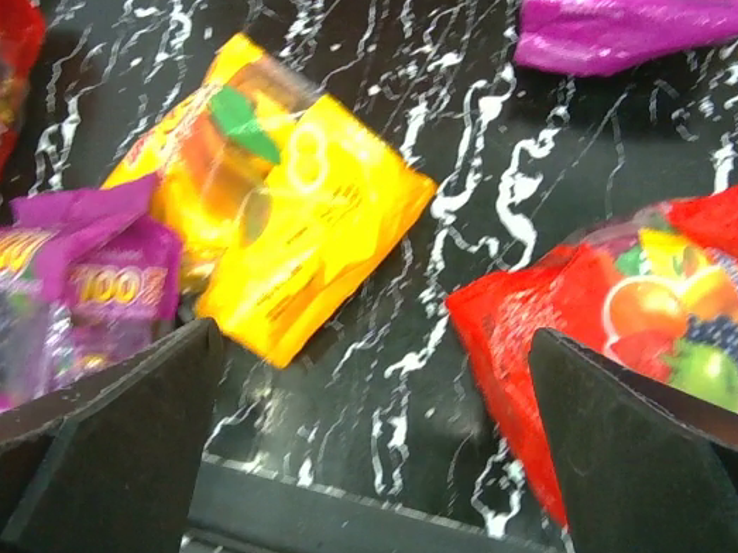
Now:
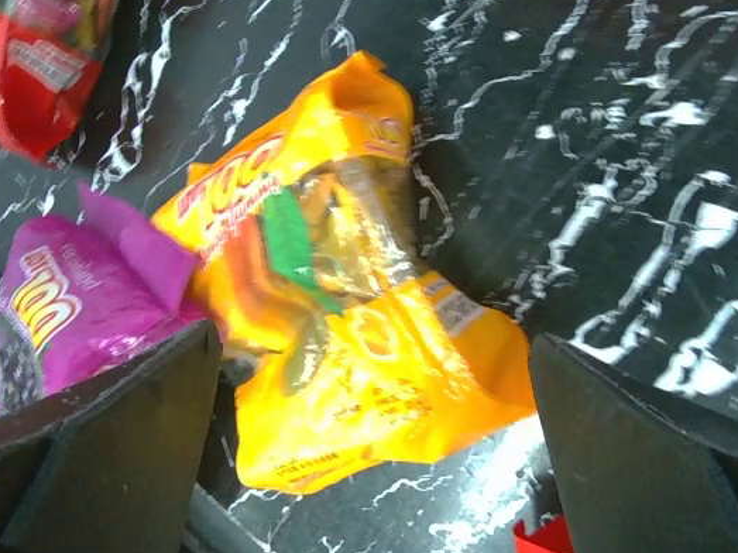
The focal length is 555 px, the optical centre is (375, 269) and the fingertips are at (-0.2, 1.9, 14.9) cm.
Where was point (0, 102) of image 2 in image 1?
out of view
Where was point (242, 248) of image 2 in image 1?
[196, 141]
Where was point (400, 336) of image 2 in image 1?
[327, 137]
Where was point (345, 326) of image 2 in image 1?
[283, 172]
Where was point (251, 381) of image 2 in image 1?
[212, 280]
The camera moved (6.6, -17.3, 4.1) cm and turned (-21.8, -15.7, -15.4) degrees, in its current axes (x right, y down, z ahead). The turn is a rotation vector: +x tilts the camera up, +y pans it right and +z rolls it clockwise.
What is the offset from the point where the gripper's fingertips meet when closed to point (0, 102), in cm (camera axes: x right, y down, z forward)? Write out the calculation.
In image 1: out of view, so can't triangulate
Estimated depth ≈ 28.9 cm
Right of the camera ≈ -19.8 cm
Down from the camera ≈ -8.9 cm
Offset = (right, down, depth) - fingertips = (-19.8, -8.9, 28.9) - (-0.2, 1.9, 14.9) = (-19.6, -10.8, 14.0) cm
Between the fingers? no
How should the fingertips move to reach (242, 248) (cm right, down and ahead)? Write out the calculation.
In image 1: (196, 141)
Lens distortion: small
Corrected for the turn = (196, 141) rotated by (21.8, 15.7, 15.4) degrees = (413, -134)
Disparity in y = -134 - 248 = -382 px
Pixels from centre = -134 - 269 = -403 px
Depth = (focal length * move down - pixels from centre * move ahead) / disparity = (555 * (-17.3) - (-403) * 4.1) / (-382) = (-9601.5 - (-1652.3)) / (-382) = -7949.2 / (-382) = 20.8 cm
Right of the camera = (x - centre x) * depth / focal length = (242 - 375) * 20.8 / 555 = -5.0 cm
Down from the camera = (y - centre y) * depth / focal length = (248 - 269) * 20.8 / 555 = -0.8 cm
Offset = (right, down, depth) - fingertips = (-5.0, -0.8, 20.8) - (-0.2, 1.9, 14.9) = (-4.8, -2.7, 5.9) cm
Between the fingers? no
